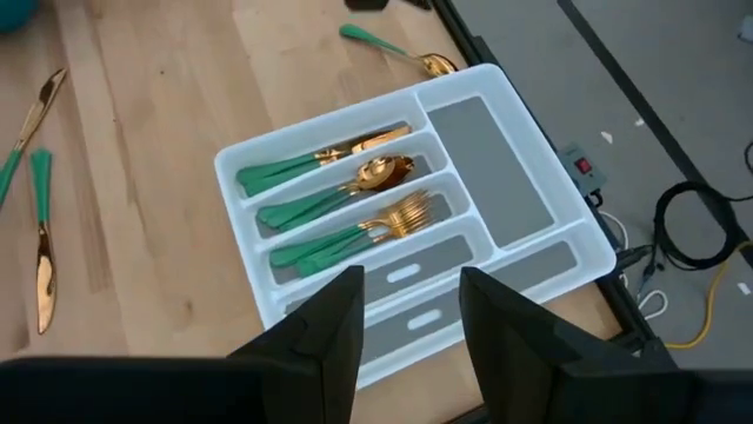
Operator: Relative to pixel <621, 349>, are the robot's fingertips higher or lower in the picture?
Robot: Higher
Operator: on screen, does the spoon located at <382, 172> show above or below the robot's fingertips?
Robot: Above
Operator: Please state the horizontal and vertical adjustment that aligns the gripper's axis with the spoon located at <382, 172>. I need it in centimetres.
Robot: Left: 0.5cm, down: 5.9cm
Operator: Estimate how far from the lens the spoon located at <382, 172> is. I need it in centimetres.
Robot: Approx. 46.1cm
